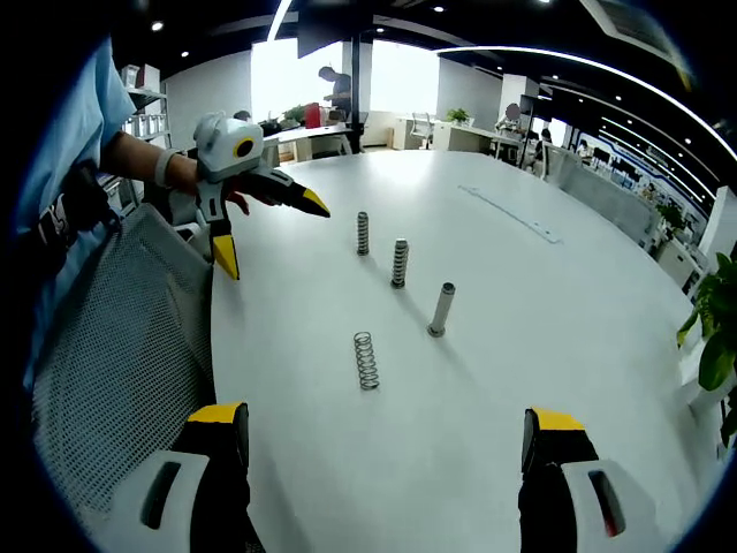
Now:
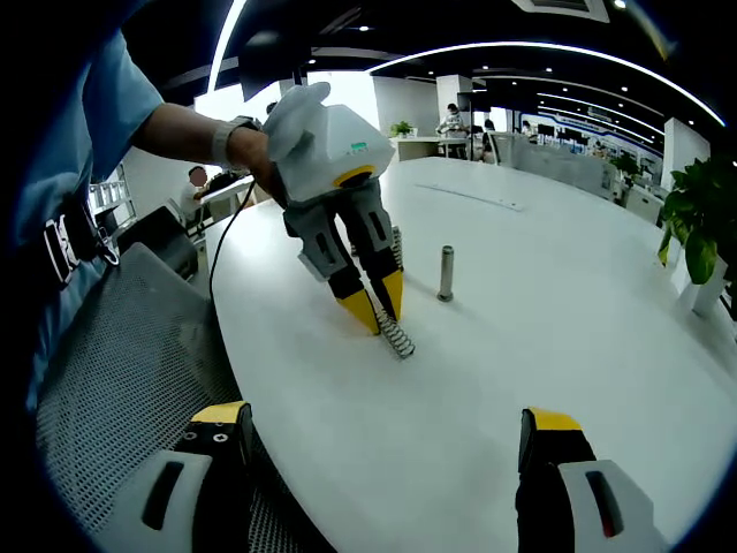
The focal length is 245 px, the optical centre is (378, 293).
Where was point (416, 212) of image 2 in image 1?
[443, 217]
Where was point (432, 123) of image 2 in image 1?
[490, 118]
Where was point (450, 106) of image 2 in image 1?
[512, 105]
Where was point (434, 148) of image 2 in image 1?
[486, 142]
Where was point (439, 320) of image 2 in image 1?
[421, 357]
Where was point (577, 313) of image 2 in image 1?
[568, 386]
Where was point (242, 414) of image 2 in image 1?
on the gripper
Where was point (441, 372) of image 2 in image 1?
[403, 415]
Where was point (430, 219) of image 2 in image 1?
[455, 229]
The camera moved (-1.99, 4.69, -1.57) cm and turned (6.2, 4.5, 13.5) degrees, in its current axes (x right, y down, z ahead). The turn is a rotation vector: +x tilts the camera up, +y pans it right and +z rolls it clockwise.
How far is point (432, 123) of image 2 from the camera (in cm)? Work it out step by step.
In image 1: (490, 118)
Lens distortion: too large to triangulate
Depth by eye ≈ 432.4 cm
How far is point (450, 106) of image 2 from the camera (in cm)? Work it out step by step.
In image 1: (512, 105)
Lens distortion: too large to triangulate
Depth by eye ≈ 305.5 cm
